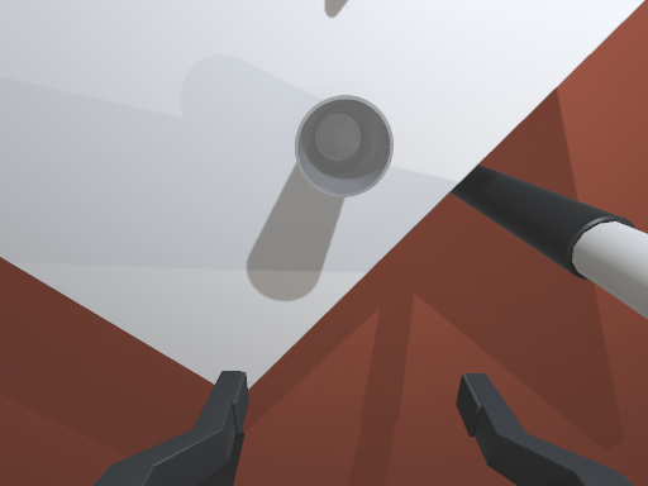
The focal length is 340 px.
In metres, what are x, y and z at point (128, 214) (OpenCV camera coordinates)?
(-0.249, -0.036, 0.429)

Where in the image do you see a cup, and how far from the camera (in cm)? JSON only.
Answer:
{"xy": [343, 146], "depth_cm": 39.6}

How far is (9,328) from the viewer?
1513mm

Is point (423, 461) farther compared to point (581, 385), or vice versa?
point (423, 461)

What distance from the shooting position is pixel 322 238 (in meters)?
0.444

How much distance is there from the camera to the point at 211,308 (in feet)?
1.583

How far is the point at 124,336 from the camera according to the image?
5.035 ft

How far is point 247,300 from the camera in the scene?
47.8 cm

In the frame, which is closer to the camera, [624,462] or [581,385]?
[581,385]

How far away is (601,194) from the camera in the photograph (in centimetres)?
130.6

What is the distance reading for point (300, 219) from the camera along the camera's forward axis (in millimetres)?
434

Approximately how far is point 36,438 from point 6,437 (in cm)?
14.8

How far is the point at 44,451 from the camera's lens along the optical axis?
1810 mm

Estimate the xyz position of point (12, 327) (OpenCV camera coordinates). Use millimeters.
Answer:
(-1396, 377, 1511)

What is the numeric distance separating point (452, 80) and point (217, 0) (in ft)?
0.860

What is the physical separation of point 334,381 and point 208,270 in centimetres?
136.4

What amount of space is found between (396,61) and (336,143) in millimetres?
108

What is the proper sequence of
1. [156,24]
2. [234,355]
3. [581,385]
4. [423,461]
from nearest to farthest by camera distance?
[156,24]
[234,355]
[581,385]
[423,461]
